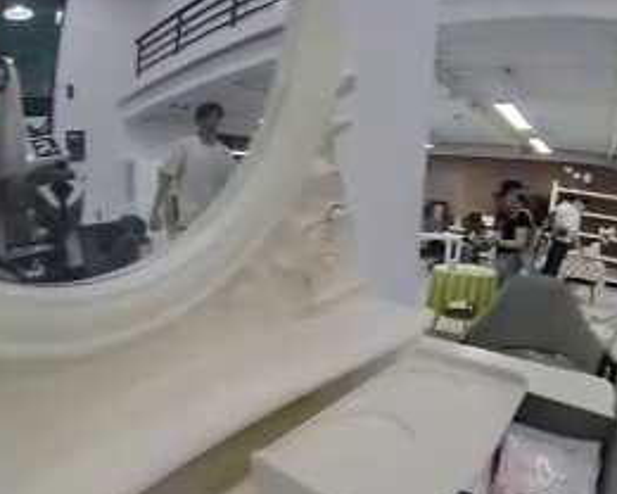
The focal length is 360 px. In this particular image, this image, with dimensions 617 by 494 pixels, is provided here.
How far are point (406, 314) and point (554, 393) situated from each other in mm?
243

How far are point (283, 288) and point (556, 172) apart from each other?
462.0cm

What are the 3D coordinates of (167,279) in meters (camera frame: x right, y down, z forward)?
(-0.126, 0.025, 0.327)

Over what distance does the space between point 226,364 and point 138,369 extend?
0.084 meters

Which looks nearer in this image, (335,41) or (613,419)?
(613,419)

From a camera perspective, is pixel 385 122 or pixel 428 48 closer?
pixel 385 122

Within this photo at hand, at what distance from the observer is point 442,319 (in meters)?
2.850

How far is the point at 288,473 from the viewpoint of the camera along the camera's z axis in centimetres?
20.1

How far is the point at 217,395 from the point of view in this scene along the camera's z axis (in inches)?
11.67

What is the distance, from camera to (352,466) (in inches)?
8.23

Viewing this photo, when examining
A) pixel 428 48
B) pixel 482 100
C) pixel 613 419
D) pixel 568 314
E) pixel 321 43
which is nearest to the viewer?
pixel 613 419

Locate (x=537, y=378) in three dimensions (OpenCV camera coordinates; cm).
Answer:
(33.3, 18.5, 42.7)

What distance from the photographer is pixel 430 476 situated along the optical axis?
19.4cm

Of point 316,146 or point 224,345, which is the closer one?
point 224,345

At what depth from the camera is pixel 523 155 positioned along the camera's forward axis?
13.201 ft

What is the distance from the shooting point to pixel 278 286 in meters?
0.436

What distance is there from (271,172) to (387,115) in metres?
0.273

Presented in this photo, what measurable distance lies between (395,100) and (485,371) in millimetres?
474

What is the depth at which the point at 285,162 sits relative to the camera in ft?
1.399

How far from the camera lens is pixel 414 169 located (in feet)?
2.356

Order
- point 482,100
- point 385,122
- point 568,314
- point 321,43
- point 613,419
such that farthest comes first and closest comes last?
1. point 482,100
2. point 568,314
3. point 385,122
4. point 321,43
5. point 613,419

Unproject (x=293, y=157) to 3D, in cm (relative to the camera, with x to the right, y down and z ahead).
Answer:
(-1.9, -10.2, 43.2)

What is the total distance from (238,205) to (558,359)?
1.107 m
